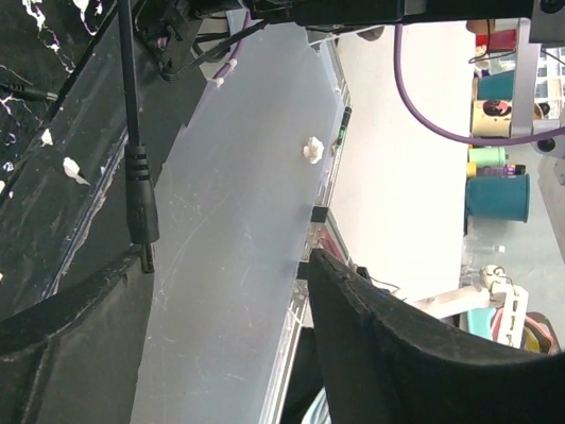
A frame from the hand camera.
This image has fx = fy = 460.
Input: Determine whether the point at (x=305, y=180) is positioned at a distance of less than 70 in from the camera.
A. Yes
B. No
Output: A
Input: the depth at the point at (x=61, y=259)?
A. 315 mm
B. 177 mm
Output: A
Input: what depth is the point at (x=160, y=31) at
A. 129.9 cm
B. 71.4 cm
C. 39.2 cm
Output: C
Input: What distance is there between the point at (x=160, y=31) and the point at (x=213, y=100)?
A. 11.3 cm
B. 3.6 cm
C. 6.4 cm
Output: A
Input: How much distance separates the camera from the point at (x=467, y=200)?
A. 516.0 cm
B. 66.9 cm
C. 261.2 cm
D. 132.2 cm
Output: C
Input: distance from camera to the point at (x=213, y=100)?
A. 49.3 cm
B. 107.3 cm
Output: A
